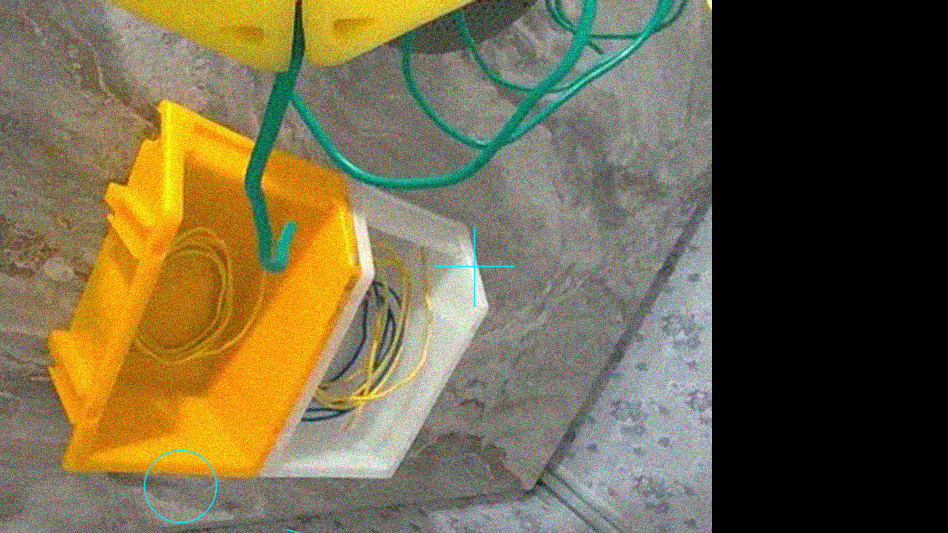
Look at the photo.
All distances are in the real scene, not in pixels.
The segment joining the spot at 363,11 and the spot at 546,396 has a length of 70 centimeters.
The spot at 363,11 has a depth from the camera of 8 centimeters.
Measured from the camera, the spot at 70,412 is 32 centimeters away.
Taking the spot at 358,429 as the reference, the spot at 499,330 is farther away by 14 centimeters.
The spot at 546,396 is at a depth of 73 centimeters.
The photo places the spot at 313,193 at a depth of 37 centimeters.
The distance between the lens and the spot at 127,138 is 35 centimeters.
